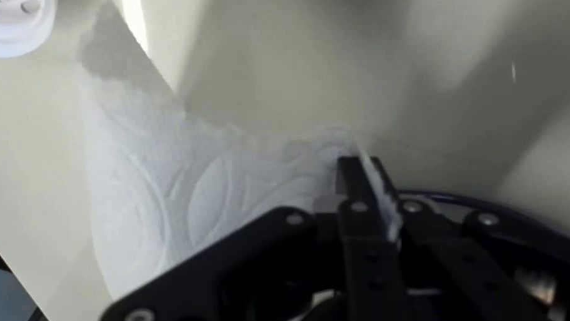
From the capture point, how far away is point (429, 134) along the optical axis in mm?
187

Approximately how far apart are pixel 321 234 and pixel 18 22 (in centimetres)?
15.3

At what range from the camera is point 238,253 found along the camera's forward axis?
0.350 feet

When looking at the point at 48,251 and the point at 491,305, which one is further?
the point at 48,251

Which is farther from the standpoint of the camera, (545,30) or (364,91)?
(364,91)

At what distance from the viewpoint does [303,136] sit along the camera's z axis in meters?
0.205

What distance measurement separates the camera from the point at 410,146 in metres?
0.194

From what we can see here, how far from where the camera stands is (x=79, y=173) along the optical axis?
0.277 meters

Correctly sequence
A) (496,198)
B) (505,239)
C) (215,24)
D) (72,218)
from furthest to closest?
(72,218) → (496,198) → (215,24) → (505,239)

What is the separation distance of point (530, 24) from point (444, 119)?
47 mm

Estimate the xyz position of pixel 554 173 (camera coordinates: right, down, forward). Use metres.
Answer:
(0.108, 0.005, 0.186)

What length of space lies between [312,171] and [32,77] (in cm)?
14.9

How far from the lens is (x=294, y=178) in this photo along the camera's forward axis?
0.178 m

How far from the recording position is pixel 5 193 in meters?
0.324

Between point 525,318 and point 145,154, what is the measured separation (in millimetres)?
133

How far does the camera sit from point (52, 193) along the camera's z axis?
305mm

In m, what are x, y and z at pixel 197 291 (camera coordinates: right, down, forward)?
(-0.018, 0.027, 0.094)

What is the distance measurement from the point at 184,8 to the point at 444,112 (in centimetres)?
10.6

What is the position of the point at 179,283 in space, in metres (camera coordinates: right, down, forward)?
(-0.022, 0.026, 0.097)

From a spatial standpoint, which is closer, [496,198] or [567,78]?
[567,78]

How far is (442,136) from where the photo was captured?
18.6 cm

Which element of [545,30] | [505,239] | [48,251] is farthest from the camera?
[48,251]

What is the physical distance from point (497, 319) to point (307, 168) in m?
0.106
